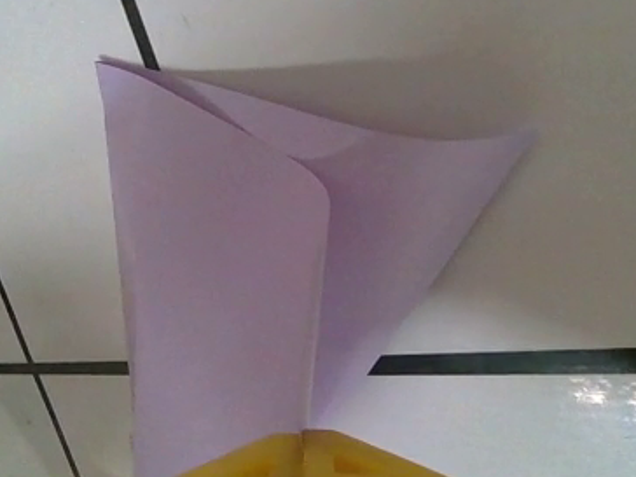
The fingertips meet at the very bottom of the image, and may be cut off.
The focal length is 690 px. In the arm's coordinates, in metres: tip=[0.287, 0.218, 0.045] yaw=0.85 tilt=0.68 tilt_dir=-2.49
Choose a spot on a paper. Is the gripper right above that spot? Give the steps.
Paper: pixel (252, 261)
Spot straight below the gripper: (424, 361)
Offset right in the picture: about -0.037 m
Offset up in the picture: about 0.010 m
Picture right, in the arm's axes = (cos(yaw), sin(yaw)) = (cos(0.85), sin(0.85)) = (0.660, 0.751)
Picture up, in the arm's axes = (-sin(yaw), cos(yaw)) = (-0.751, 0.660)
Move = offset right * picture right + offset up * picture up = -0.037 * (0.660, 0.751) + 0.010 * (-0.751, 0.660) = (-0.032, -0.021) m
New position = tip + move = (0.287, 0.218) + (-0.032, -0.021) = (0.255, 0.197) m
Distance to move = sqrt((-0.032)^2 + (-0.021)^2) = 0.038 m
Lined up (within 0.02 m)? 0.038 >= 0.02, so no
